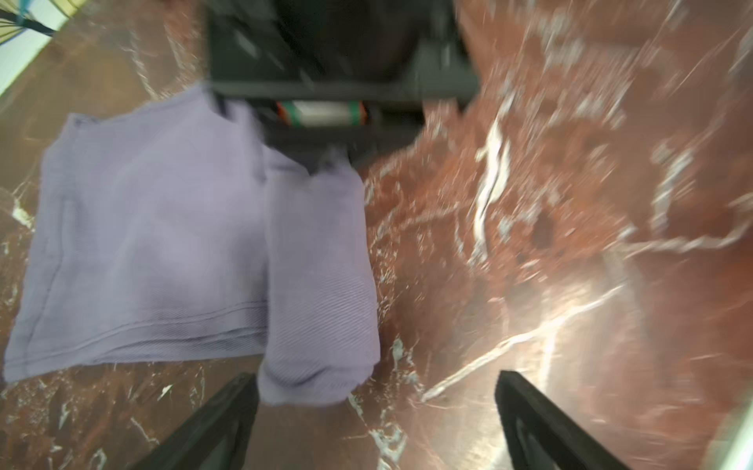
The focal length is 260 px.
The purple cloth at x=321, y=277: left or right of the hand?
left
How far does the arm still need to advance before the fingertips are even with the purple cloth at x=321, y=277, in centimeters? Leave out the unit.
6.1
